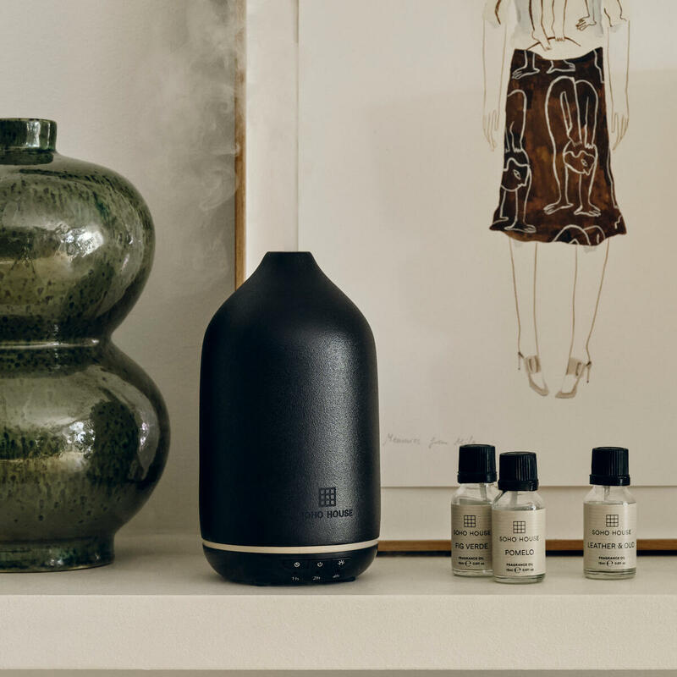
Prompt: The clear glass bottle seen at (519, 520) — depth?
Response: Looking through the camera, the clear glass bottle seen at (519, 520) is about 77.9 centimeters away.

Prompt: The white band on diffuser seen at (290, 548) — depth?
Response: Looking through the camera, the white band on diffuser seen at (290, 548) is about 76.3 centimeters away.

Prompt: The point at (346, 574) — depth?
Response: Looking through the camera, the point at (346, 574) is about 77.8 centimeters away.

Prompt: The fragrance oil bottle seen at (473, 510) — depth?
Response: Looking through the camera, the fragrance oil bottle seen at (473, 510) is about 80.5 centimeters away.

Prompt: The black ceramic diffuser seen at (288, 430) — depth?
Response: Looking through the camera, the black ceramic diffuser seen at (288, 430) is about 76.4 centimeters away.

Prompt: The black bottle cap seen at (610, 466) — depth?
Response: Looking through the camera, the black bottle cap seen at (610, 466) is about 79.2 centimeters away.

